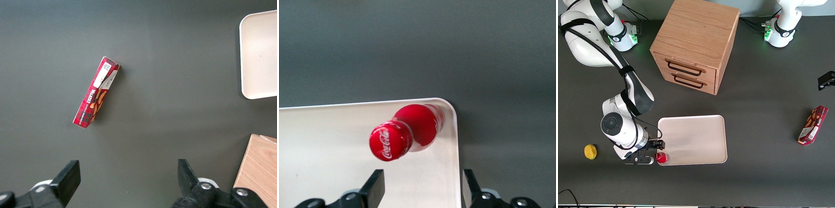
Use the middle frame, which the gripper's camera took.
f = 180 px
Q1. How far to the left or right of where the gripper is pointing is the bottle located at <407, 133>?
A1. 1.1 cm to the left

